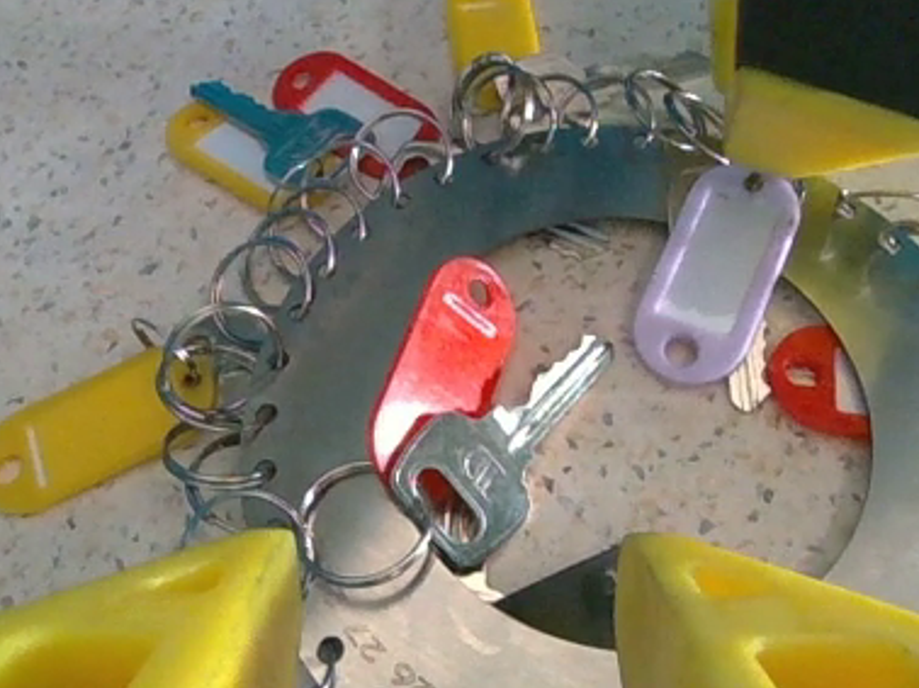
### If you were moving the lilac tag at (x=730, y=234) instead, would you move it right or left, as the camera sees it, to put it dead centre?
left

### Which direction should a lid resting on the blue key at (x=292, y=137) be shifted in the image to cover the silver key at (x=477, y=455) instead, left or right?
right

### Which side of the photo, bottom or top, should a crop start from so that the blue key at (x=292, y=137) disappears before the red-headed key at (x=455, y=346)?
top

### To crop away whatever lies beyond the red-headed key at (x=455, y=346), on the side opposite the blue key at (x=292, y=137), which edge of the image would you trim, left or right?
right

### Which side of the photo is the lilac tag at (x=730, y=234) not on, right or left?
left

